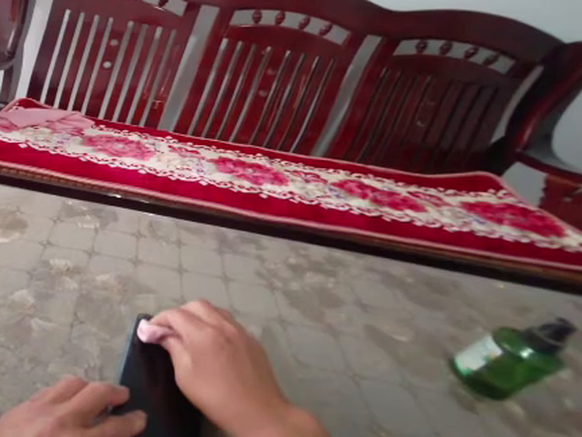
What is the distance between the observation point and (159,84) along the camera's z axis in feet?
3.928

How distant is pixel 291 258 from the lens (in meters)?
0.673

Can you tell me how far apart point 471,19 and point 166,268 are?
4.724 ft

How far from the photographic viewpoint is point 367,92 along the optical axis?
4.845 feet

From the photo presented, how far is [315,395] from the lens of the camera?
1.651 feet

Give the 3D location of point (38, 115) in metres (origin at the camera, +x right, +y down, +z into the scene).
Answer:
(-0.675, -0.360, 1.024)

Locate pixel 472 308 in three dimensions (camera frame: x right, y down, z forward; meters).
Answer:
(0.210, 0.142, 0.766)

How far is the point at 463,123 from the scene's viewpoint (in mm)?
1634

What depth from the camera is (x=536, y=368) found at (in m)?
0.582

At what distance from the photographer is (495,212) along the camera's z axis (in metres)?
1.577

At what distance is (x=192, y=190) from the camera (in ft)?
3.101

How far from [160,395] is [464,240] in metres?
0.953

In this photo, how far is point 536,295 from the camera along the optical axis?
87.7cm

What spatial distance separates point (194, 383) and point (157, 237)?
25.8 cm

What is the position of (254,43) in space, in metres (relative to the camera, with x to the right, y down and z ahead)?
(-0.072, -0.685, 1.249)

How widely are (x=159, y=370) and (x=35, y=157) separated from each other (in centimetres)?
62.8
